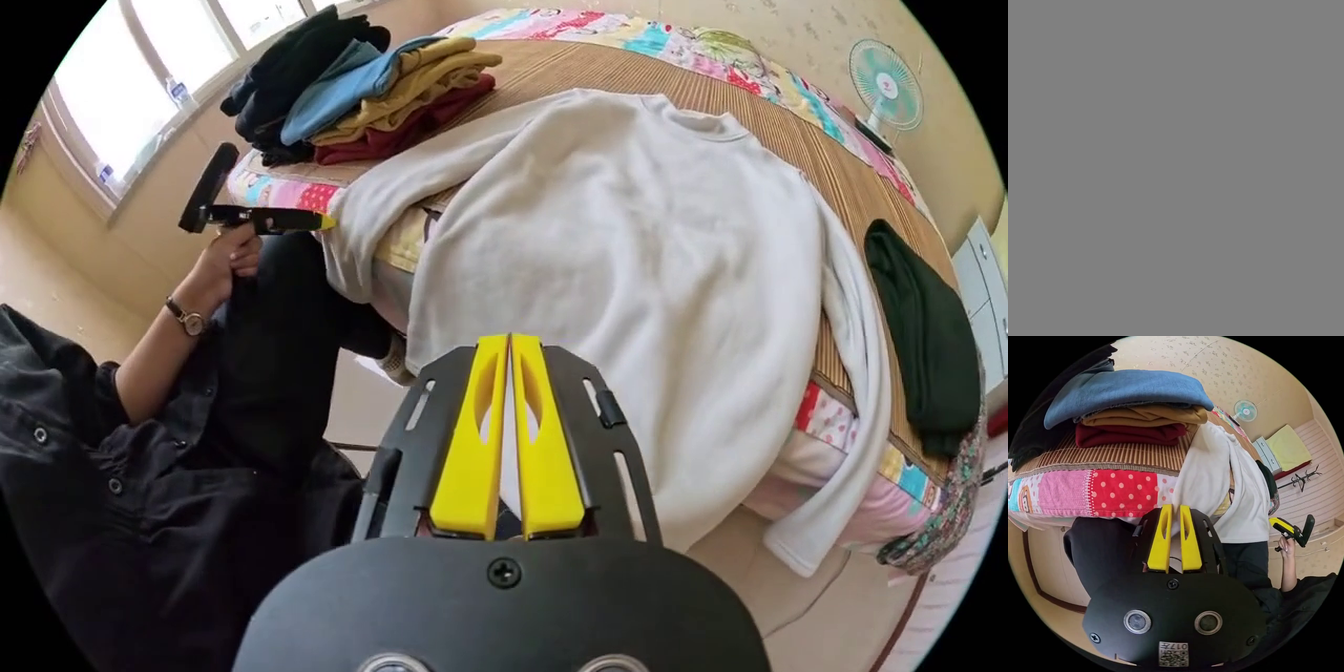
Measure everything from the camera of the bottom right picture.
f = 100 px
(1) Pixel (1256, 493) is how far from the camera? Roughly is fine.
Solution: Close to 36 cm.
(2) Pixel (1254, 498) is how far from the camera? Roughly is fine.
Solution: Close to 34 cm.
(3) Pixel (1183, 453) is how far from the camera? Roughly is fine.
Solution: Close to 21 cm.
